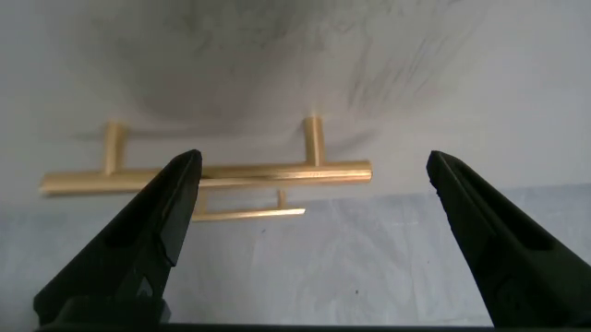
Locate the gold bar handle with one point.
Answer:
(208, 173)

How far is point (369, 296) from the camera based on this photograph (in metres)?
0.61

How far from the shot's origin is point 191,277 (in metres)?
0.56

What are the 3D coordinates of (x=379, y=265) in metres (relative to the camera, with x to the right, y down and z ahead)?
(0.165, 0.198, 0.594)

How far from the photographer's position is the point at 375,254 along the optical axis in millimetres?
594

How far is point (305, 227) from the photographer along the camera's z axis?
0.59 m

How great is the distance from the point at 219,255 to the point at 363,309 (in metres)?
0.31

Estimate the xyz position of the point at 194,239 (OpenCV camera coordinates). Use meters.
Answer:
(-0.188, 0.139, 0.562)

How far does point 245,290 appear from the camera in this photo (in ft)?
1.90

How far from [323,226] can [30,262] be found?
494mm

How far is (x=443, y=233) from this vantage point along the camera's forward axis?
0.62 meters

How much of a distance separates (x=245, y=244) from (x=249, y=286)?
0.268ft

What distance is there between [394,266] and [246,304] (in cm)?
30.0

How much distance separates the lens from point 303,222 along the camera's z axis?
0.59m

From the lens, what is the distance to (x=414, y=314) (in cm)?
61.4
